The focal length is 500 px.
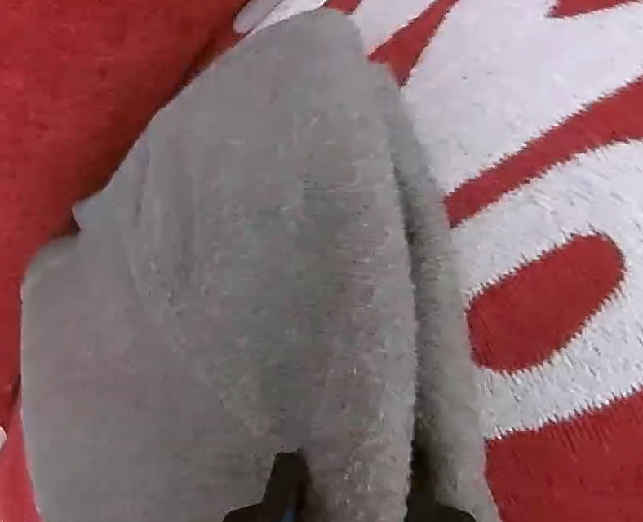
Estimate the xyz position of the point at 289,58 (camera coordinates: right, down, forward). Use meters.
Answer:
(-0.009, -0.056, 0.131)

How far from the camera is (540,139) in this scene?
0.11 metres

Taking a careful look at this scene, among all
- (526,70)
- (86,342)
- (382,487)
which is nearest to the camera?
(382,487)

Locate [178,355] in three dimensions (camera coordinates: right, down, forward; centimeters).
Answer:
(-4.2, 2.7, 14.1)

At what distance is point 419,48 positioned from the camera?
14.4cm

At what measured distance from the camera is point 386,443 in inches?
3.48

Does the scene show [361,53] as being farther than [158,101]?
No

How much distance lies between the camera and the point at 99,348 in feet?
0.58

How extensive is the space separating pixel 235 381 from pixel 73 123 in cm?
15.3

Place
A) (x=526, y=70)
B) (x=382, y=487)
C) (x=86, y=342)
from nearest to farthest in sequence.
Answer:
1. (x=382, y=487)
2. (x=526, y=70)
3. (x=86, y=342)

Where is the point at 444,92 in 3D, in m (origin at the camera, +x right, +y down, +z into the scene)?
(0.034, -0.049, 0.136)

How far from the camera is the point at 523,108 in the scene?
0.388 ft

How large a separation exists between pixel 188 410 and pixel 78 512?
0.279 feet

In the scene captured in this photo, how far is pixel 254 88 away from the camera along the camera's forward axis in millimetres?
136

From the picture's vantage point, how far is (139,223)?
0.17 metres

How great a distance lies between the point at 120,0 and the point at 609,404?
0.20 metres

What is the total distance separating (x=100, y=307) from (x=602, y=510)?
183mm

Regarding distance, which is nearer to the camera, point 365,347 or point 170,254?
point 365,347

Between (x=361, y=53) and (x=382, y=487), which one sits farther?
(x=361, y=53)

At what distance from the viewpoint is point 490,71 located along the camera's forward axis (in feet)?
0.41

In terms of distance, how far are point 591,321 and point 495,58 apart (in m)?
0.08

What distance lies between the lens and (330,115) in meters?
0.12

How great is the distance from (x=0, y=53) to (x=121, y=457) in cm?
15.7
